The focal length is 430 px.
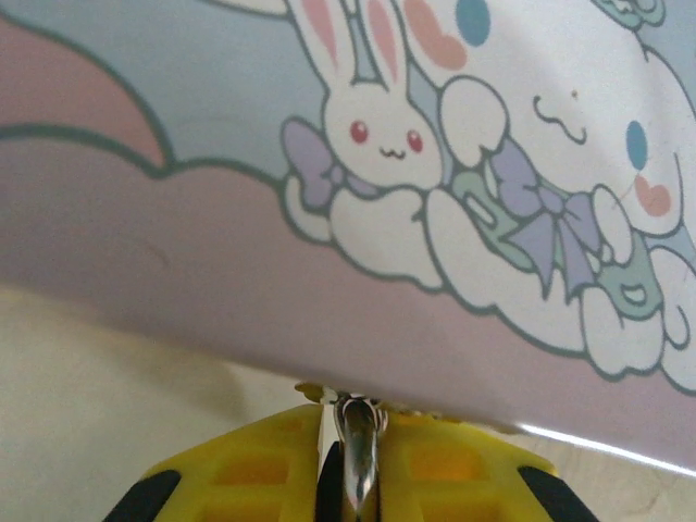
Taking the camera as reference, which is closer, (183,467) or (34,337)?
(183,467)

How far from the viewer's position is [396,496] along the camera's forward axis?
57 millimetres

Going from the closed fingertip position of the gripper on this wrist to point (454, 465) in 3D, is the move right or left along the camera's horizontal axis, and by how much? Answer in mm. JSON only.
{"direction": "right", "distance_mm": 18}

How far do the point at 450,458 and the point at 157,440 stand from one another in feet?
0.204

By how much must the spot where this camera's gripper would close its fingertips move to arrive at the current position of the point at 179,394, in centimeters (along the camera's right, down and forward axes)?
(-3.7, -0.6, 0.3)

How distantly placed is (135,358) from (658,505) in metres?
0.206

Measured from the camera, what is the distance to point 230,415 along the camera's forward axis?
10.0 centimetres

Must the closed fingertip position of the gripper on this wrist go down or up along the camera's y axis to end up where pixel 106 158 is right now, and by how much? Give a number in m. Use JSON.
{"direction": "up", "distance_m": 0.043}

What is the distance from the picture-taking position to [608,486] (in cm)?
16.0

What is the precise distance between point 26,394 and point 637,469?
208mm

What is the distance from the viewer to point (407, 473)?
62mm

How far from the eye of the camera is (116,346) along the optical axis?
0.091 m

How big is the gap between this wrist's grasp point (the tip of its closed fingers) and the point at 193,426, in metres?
0.034

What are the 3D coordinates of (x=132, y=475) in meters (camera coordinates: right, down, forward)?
(-0.044, 0.045, 0.088)

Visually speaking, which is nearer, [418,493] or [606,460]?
[418,493]

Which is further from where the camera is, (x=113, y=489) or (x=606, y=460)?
(x=606, y=460)

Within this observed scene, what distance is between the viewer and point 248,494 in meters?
0.058

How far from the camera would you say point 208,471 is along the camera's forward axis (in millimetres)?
64

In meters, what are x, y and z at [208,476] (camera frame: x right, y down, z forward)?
(-0.020, 0.031, 0.062)

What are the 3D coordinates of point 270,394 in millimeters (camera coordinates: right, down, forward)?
(-18, 33, 105)

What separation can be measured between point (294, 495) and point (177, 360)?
51 millimetres

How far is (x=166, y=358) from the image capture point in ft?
0.314

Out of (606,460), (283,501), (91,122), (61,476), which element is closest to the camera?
(91,122)

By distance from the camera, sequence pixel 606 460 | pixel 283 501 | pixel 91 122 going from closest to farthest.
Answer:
pixel 91 122 < pixel 283 501 < pixel 606 460

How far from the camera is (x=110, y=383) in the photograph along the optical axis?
0.294 feet

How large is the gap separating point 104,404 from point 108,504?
20mm
